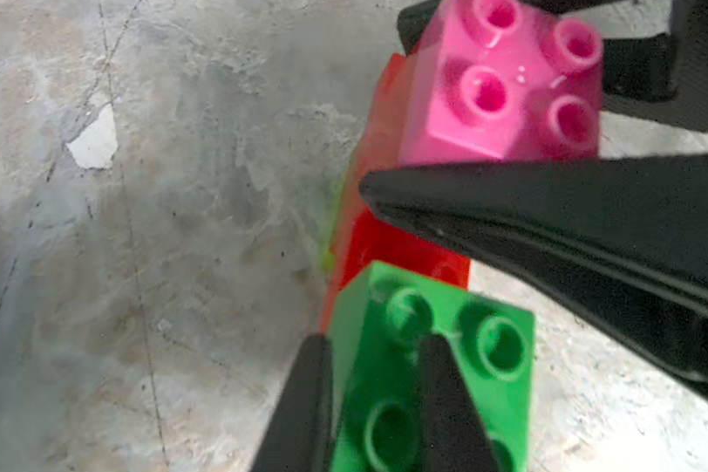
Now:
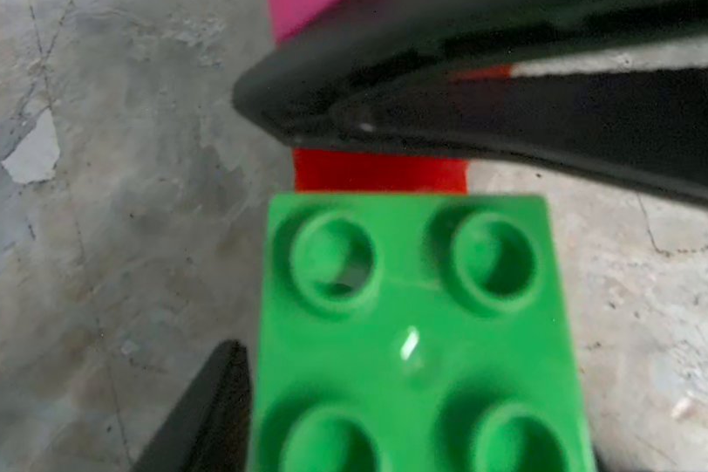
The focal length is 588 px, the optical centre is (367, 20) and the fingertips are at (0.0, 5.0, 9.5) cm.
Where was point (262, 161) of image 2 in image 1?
[285, 189]
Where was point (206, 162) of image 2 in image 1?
[239, 180]
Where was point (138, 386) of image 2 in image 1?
[168, 357]
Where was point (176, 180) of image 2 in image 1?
[213, 190]
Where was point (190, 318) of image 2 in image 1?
[214, 309]
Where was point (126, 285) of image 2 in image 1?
[165, 272]
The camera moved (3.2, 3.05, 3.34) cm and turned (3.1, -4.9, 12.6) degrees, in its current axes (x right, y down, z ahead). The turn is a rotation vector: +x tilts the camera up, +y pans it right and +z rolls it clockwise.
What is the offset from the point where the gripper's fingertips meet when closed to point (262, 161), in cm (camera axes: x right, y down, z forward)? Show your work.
Same point in image 1: (285, 189)
Lens distortion: small
Corrected for the turn = (285, 189) rotated by (-3.1, 4.9, -12.6) degrees = (377, 231)
Parallax in x = 377 - 262 = 115 px
Pixels from centre = 377 - 367 = 10 px
Depth = (focal length × move right - pixels from centre × move ahead) / parallax = (588 × 3.2 - 10 × 3.34) / 115 = (1881.6 - 33.4) / 115 = 1848.2 / 115 = 16.1 cm
Right of the camera ≈ -2.9 cm
Down from the camera ≈ 3.6 cm
Offset = (right, down, depth) - fingertips = (-2.9, 3.6, 16.1) - (0.0, 5.0, 9.5) = (-2.9, -1.4, 6.6) cm
Would the fingertips close on that exact spot? no
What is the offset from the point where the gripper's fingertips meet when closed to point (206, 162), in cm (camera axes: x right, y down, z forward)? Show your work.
Same point in image 1: (239, 180)
Lens distortion: small
Corrected for the turn = (239, 180) rotated by (-3.1, 4.9, -12.6) degrees = (330, 231)
Parallax in x = 330 - 206 = 124 px
Pixels from centre = 330 - 367 = -37 px
Depth = (focal length × move right - pixels from centre × move ahead) / parallax = (588 × 3.2 - (-37) × 3.34) / 124 = (1881.6 - (-123.58)) / 124 = 2005.18 / 124 = 16.2 cm
Right of the camera ≈ -4.4 cm
Down from the camera ≈ 3.6 cm
Offset = (right, down, depth) - fingertips = (-4.4, 3.6, 16.2) - (0.0, 5.0, 9.5) = (-4.4, -1.4, 6.7) cm
Would the fingertips close on that exact spot? no
